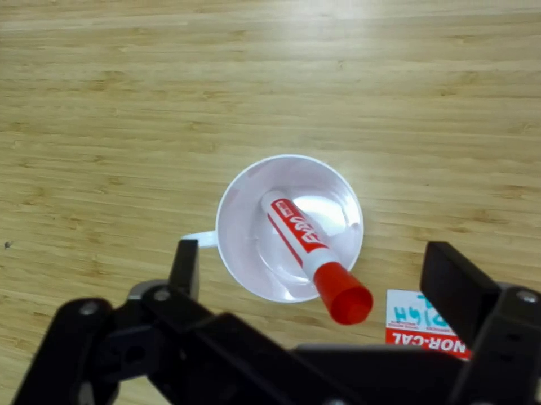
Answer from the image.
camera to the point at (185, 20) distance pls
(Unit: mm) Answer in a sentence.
From the lens, the point at (185, 20) is about 324 millimeters away.

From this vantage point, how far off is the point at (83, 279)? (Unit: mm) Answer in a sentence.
The point at (83, 279) is at a depth of 320 millimeters.

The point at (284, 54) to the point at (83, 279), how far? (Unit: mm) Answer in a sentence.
Between the point at (284, 54) and the point at (83, 279), the distance is 234 millimeters.

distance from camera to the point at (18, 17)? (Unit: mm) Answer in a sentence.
The camera sees the point at (18, 17) at a depth of 357 millimeters.

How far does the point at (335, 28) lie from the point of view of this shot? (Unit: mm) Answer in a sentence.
From where the picture was taken, the point at (335, 28) is about 299 millimeters away.

